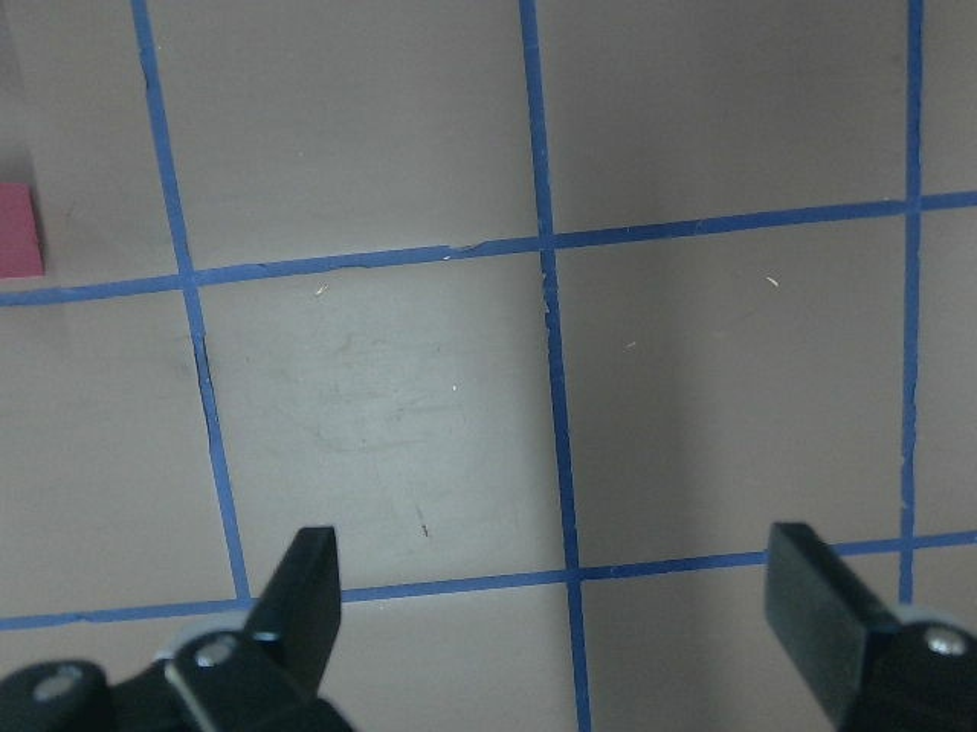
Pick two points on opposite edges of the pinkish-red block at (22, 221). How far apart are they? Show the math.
Actual span ≈ 6.0 cm
Opposite edges: (22, 185), (22, 276)
Span in pixels = 276 − 185 = 91 px
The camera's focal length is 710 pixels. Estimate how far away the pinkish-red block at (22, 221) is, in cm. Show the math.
Distance = focal length × actual span ÷ span in pixels = 710 × 6.0 ÷ 91 = 46.8 cm
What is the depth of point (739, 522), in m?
0.51
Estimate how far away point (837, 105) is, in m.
0.45
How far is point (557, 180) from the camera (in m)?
0.46
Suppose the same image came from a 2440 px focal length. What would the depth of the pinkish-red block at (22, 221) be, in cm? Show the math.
Distance = focal length × actual span ÷ span in pixels = 2440 × 6.0 ÷ 91 = 160.9 cm
